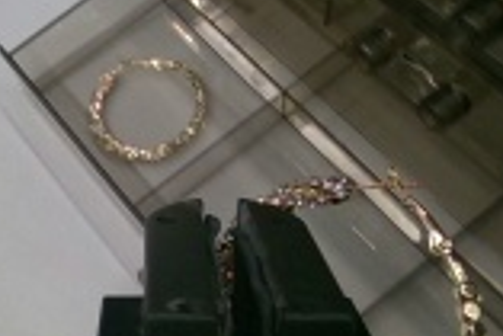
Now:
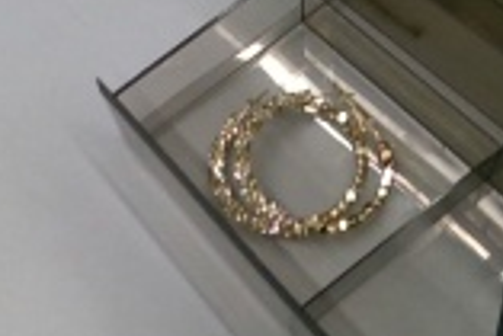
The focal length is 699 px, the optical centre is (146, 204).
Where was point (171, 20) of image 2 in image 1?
[67, 1]
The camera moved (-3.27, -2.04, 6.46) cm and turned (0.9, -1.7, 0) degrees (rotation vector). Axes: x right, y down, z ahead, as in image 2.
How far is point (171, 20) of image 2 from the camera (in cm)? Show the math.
In image 1: (67, 1)
Lens distortion: small
With the camera's turn undone = (67, 1) rotated by (-0.9, 1.7, 0) degrees = (88, 13)
Parallax in x = 88 - 171 = -83 px
Pixels from centre = 88 - 146 = -58 px
Depth = (focal length * move right - pixels from centre * move ahead) / parallax = (699 * (-3.27) - (-58) * 6.46) / (-83) = (-2285.73 - (-374.68)) / (-83) = -1911.05 / (-83) = 23.0 cm
